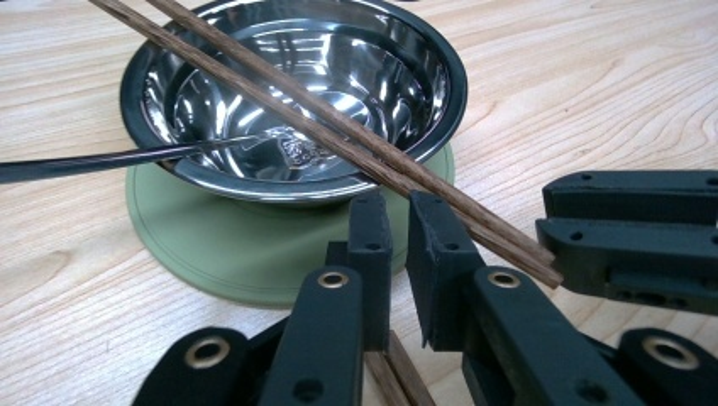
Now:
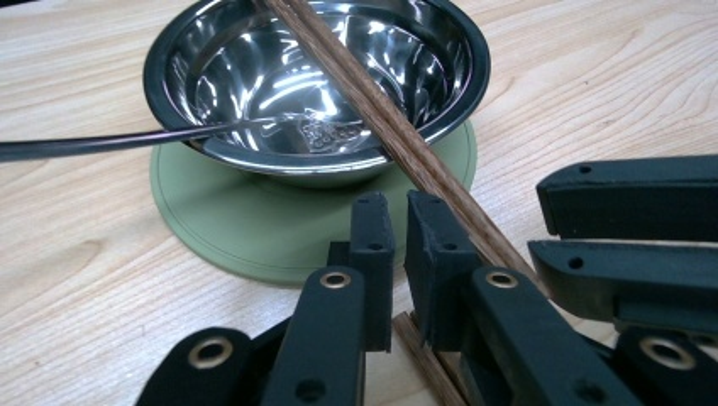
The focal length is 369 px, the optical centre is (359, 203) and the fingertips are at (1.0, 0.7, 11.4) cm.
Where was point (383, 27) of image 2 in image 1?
[366, 48]
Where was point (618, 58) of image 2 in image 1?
[599, 87]
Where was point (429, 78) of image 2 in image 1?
[411, 99]
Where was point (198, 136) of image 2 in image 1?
[171, 156]
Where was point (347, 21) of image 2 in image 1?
[330, 39]
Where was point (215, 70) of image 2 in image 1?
[193, 87]
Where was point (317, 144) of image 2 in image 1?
[297, 161]
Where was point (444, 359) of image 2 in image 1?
[408, 384]
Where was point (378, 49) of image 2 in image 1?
[360, 69]
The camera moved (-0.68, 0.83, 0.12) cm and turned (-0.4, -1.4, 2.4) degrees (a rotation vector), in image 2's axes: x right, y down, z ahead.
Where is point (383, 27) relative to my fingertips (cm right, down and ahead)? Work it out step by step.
Match in image 1: (366, 48)
Lens distortion: small
With the camera's turn undone = (366, 48) rotated by (0.4, 1.4, -2.4) degrees = (368, 45)
Disparity in y = 45 − 27 = 18 px
Pixels from centre = 45 − 203 = -158 px
Depth = (focal length × move down − pixels from centre × move ahead) ÷ disparity = (369 × 0.83 − (-158) × 0.12) ÷ 18 = (306.27 − (-18.96)) ÷ 18 = 325.23 ÷ 18 = 18.1 cm
Right of the camera = (x − centre x) × depth ÷ focal length = (383 − 359) × 18.1 ÷ 369 = 1.2 cm
Down from the camera = (y − centre y) × depth ÷ focal length = (27 − 203) × 18.1 ÷ 369 = -8.6 cm
From the fingertips = (right, down, depth) − fingertips = (1.2, -8.6, 18.1) − (1.0, 0.7, 11.4) = (0.2, -9.3, 6.7) cm
Would the fingertips close on that exact spot? no
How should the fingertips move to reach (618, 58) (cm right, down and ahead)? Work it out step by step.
Match in image 1: (599, 87)
Lens distortion: small
With the camera's turn undone = (599, 87) rotated by (0.4, 1.4, -2.4) degrees = (607, 72)
Disparity in y = 72 − 58 = 14 px
Pixels from centre = 72 − 203 = -131 px
Depth = (focal length × move down − pixels from centre × move ahead) ÷ disparity = (369 × 0.83 − (-131) × 0.12) ÷ 14 = (306.27 − (-15.72)) ÷ 14 = 321.99 ÷ 14 = 23.0 cm
Right of the camera ≈ 16.4 cm
Down from the camera ≈ -9.2 cm
From the fingertips = (right, down, depth) − fingertips = (16.4, -9.2, 23.0) − (1.0, 0.7, 11.4) = (15.4, -9.9, 11.6) cm
Would the fingertips close on that exact spot? no
